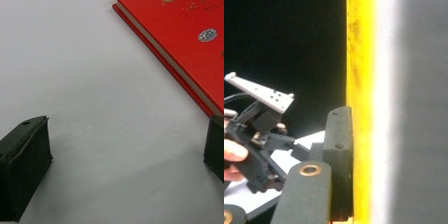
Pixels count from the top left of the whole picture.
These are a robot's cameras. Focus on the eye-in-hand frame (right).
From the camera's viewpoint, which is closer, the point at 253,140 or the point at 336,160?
the point at 336,160

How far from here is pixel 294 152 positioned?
38.8 cm

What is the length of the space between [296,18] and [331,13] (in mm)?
172

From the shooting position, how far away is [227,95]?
109.3cm

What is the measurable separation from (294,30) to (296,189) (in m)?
1.162

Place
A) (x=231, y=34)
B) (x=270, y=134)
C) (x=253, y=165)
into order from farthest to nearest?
(x=231, y=34) > (x=270, y=134) > (x=253, y=165)

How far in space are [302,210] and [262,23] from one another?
113.3 cm

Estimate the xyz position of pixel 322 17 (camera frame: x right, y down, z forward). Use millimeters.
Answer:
(-62, -433, 1198)

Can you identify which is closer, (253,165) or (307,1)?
(253,165)

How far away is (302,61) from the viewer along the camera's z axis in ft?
3.966

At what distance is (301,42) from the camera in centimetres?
118.5

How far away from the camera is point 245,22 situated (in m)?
1.054

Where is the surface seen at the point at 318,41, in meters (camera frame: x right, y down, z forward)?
(-0.080, -0.328, 1.219)

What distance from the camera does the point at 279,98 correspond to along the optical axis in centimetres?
31.1

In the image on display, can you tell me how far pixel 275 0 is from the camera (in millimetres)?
1088

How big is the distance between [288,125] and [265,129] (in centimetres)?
95.3

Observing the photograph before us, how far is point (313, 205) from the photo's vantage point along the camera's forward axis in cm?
6.6
